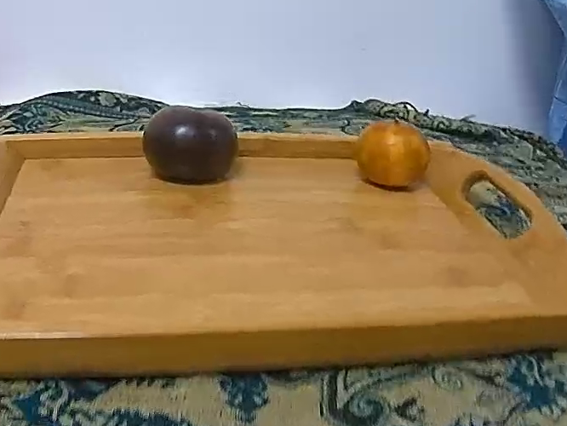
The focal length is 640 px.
A grasp on the dark round fruit at [188, 145] requires a jaw opening of about 65 mm.
From the image, the width of the small orange at [392, 152] is estimated at 52 mm.
The distance between the lens and the wooden tray is 326 mm.
The estimated depth of the small orange at [392, 152] from the camera is 427 mm.
